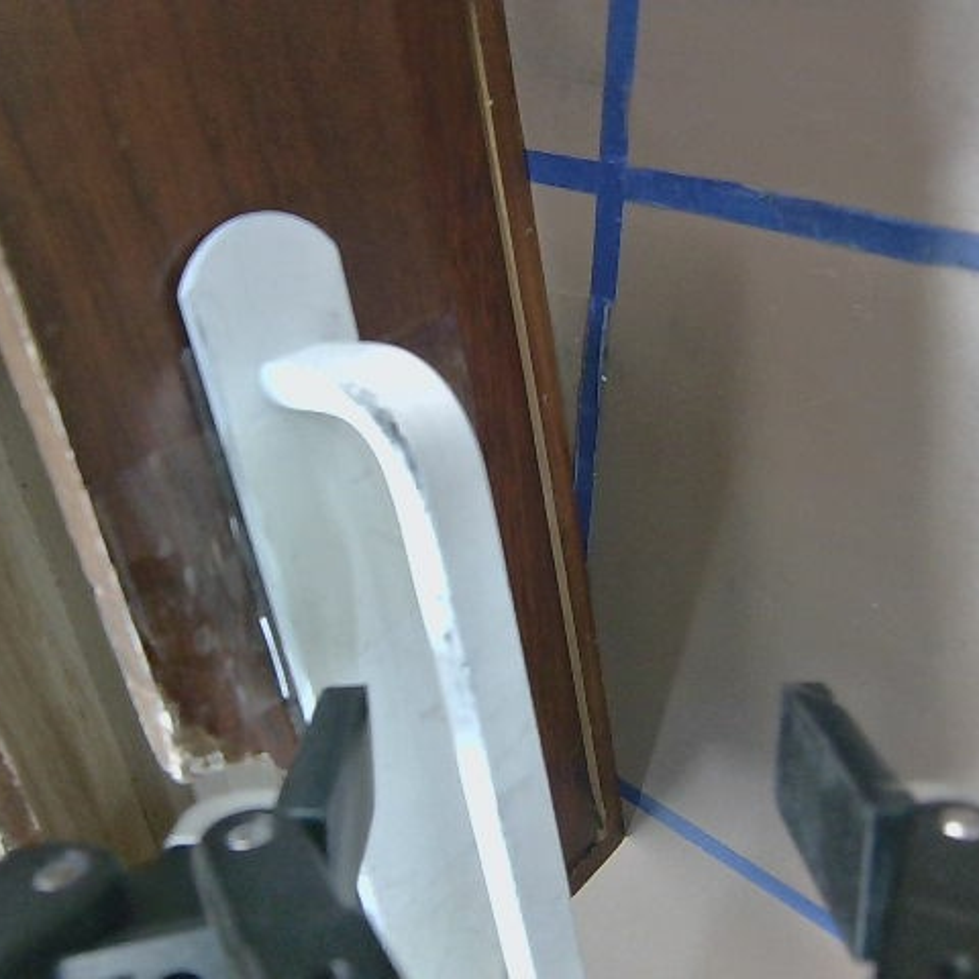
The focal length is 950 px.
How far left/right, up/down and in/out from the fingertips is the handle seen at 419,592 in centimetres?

2.4 centimeters left, 2.6 centimeters up and 1.4 centimeters back to reach the handle seen at 419,592.

